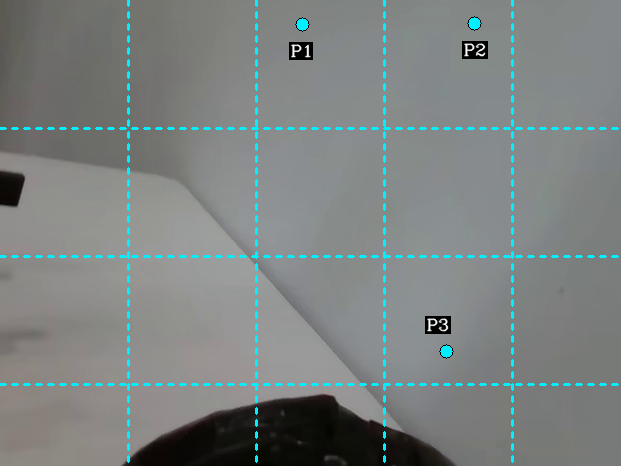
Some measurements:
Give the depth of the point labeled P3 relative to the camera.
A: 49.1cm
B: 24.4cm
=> A: 49.1cm
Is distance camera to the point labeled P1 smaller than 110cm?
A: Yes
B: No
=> A: Yes
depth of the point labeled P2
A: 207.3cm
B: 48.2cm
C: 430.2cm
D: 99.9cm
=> B: 48.2cm
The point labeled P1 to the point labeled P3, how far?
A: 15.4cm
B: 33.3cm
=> B: 33.3cm
